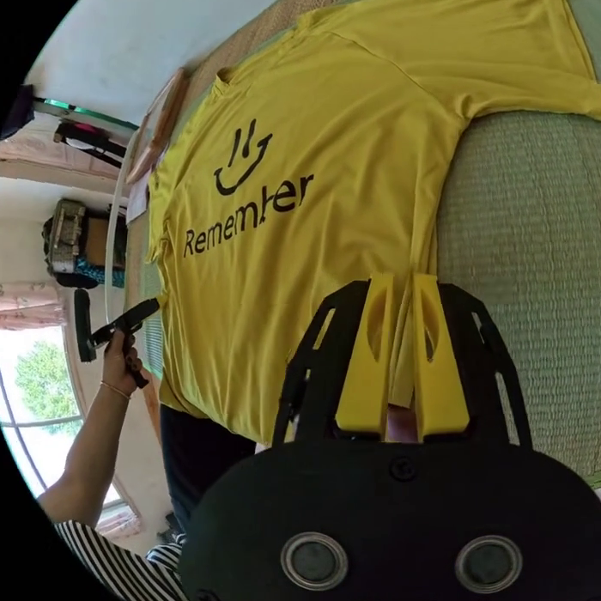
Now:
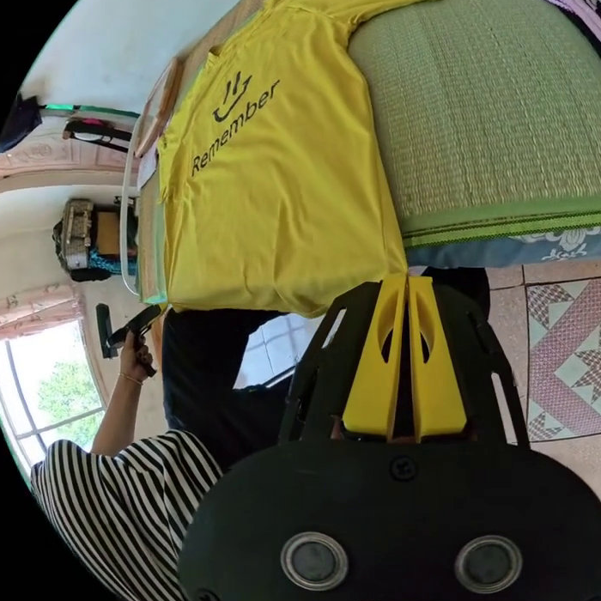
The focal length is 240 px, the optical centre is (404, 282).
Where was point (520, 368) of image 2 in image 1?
hidden
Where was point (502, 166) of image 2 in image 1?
out of view
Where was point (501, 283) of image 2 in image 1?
hidden
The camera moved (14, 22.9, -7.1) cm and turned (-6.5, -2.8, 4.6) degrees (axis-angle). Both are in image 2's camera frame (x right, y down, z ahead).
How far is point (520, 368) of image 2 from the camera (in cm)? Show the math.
In image 1: hidden, so can't triangulate
Depth by eye: about 80.9 cm
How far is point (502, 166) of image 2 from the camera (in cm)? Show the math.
In image 1: out of view, so can't triangulate
Depth by eye: about 21.7 cm
